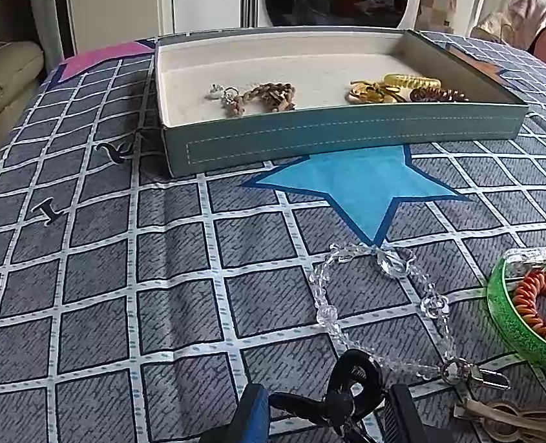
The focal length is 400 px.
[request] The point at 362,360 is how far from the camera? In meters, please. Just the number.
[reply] 0.113
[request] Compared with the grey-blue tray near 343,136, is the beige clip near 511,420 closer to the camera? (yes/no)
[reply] Yes.
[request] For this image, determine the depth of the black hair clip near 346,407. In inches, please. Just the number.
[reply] 4.2
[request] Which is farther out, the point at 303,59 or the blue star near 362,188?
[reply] point at 303,59
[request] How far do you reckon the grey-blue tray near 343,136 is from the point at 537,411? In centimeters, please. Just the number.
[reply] 20.1
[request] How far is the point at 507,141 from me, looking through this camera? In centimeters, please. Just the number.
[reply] 30.1
